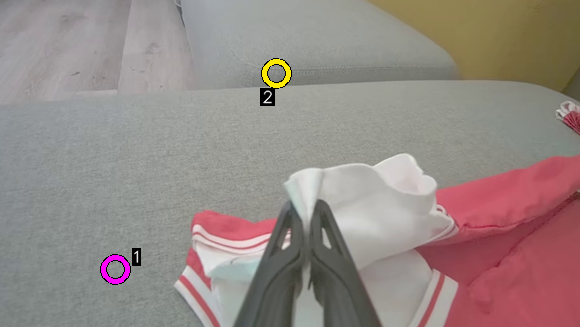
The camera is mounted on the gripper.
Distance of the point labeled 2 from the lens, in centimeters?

56.2cm

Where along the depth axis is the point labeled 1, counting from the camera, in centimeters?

18.5cm

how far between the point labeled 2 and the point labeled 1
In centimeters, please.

44.6cm

